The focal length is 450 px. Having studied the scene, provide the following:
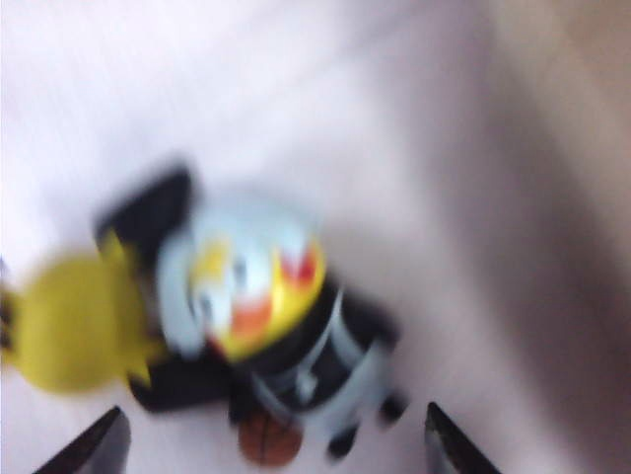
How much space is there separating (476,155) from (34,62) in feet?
0.448

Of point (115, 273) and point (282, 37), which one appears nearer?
point (115, 273)

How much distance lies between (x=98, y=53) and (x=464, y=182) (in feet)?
0.382

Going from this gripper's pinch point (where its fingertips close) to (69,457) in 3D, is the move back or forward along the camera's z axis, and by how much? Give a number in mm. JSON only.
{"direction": "back", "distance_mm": 19}

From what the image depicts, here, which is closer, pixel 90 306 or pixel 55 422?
pixel 90 306

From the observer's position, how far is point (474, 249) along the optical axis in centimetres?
12.4

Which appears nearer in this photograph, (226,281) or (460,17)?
(226,281)

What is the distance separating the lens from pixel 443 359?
0.394 feet

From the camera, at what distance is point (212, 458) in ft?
0.394

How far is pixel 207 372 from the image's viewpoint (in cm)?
10.7

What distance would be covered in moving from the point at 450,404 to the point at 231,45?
0.120 metres

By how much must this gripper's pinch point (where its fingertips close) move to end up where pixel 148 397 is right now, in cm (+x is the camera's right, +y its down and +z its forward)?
(-3.0, -0.1, 0.6)

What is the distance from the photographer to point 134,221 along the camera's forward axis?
0.386 feet

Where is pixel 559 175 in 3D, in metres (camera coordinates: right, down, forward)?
(0.065, -0.017, 0.124)

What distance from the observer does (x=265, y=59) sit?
0.441 ft

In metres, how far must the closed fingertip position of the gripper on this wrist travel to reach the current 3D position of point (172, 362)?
0.029

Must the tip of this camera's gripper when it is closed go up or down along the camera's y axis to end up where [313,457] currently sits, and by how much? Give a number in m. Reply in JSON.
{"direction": "down", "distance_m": 0.021}

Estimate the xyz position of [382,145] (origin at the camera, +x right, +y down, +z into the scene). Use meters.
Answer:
(0.017, -0.026, 0.129)

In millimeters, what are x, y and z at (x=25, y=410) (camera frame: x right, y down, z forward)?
(-82, 48, 124)

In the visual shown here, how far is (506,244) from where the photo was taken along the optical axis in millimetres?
123

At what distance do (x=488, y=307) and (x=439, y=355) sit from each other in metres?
0.019

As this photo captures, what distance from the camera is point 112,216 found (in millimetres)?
121

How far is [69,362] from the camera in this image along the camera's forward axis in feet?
0.324

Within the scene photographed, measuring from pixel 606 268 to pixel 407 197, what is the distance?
0.182 feet

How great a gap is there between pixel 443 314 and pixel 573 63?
0.260 feet
